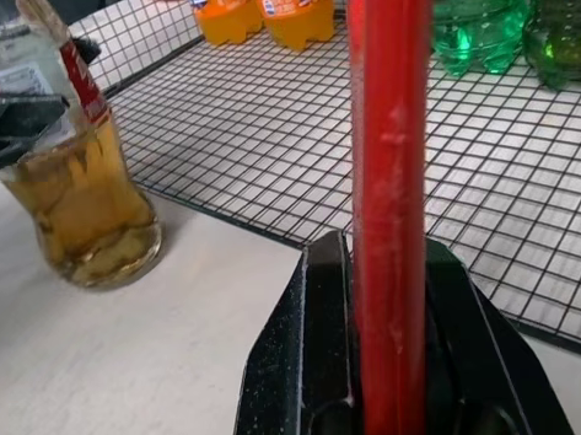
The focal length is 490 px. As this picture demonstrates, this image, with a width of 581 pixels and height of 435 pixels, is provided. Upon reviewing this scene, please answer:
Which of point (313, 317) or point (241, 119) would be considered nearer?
point (313, 317)

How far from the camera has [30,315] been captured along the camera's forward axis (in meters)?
0.251

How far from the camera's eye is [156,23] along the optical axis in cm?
56.9

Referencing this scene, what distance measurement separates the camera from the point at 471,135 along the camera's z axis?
25.9 centimetres

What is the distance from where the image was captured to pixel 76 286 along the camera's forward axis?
25.9 cm

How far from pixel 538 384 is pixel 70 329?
222 mm

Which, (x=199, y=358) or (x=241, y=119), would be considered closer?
(x=199, y=358)

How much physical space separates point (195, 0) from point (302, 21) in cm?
11.6

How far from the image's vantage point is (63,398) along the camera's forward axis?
0.204 metres

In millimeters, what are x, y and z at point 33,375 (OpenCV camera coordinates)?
(-111, 69, 219)

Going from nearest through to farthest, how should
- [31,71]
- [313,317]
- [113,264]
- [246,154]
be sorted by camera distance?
[313,317] → [31,71] → [113,264] → [246,154]

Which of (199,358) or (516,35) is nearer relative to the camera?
(199,358)

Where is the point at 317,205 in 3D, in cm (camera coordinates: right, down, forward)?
(1.4, -0.6, 25.0)

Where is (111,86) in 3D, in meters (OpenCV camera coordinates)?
(-0.166, -0.122, 0.458)

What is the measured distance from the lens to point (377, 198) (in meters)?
0.054

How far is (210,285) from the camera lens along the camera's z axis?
0.231m

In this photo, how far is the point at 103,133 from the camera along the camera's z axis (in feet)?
0.716

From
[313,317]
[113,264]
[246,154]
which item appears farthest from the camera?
[246,154]

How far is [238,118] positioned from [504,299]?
22.7cm

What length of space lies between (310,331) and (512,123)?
23.3 centimetres

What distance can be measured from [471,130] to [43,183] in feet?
0.699

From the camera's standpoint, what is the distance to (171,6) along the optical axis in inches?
23.94

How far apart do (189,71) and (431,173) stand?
28.0 centimetres
